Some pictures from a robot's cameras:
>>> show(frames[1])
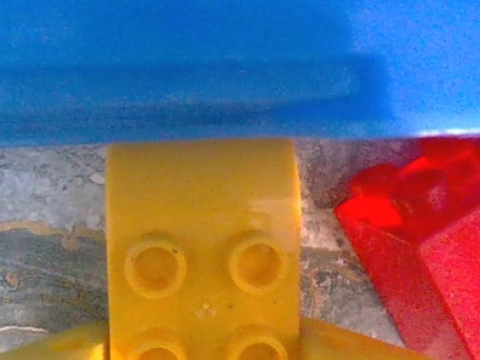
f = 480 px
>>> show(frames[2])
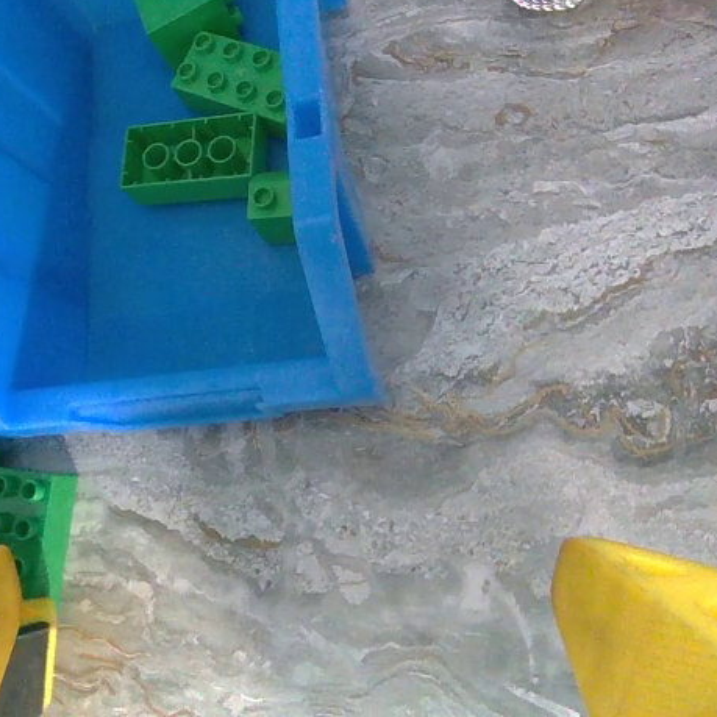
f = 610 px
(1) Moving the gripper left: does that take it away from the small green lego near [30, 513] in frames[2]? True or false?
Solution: False
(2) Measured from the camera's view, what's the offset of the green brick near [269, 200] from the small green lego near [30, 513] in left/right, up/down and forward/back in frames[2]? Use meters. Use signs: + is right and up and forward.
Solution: [0.103, 0.131, -0.015]
